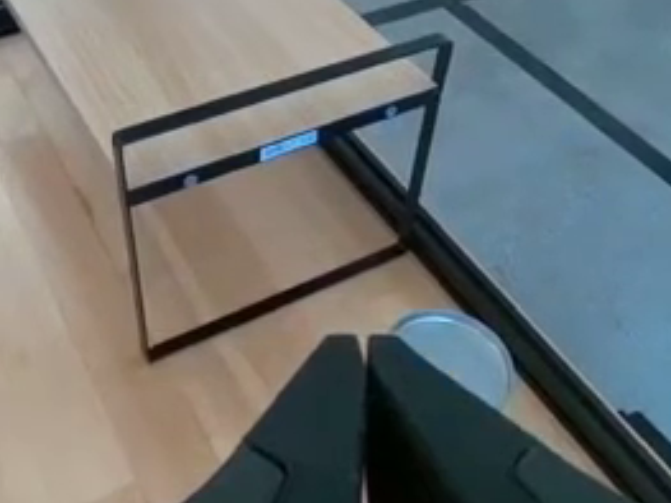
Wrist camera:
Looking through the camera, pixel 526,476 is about 0.07 metres away.
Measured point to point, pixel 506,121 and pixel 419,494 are 2.12 metres apart.
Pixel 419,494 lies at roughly 0.08 metres from the camera.
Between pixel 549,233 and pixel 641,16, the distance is 1.07 metres.
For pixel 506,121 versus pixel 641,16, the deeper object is pixel 641,16.
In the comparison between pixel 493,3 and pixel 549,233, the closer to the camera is pixel 549,233.
